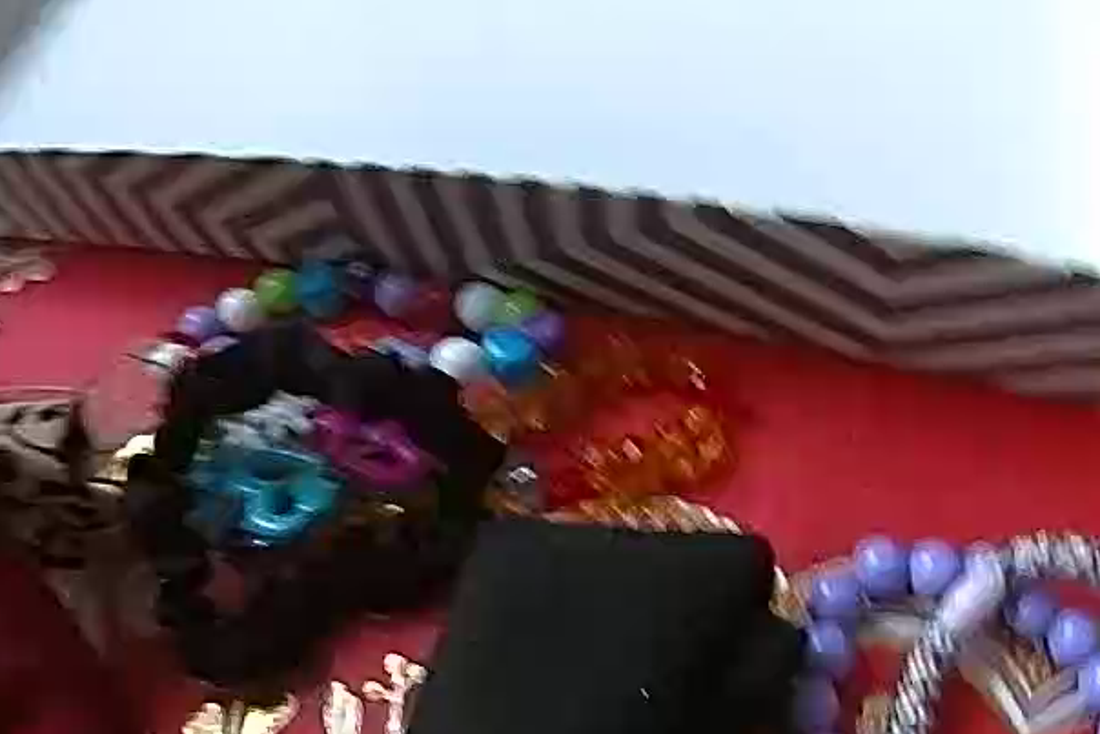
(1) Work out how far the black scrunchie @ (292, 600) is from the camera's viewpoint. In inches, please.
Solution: Roughly 7.6 in
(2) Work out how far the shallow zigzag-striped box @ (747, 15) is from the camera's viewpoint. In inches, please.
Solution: Roughly 9.5 in
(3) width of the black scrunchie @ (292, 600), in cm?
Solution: Roughly 6.1 cm
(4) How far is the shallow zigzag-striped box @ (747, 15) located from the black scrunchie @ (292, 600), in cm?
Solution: Roughly 17.4 cm
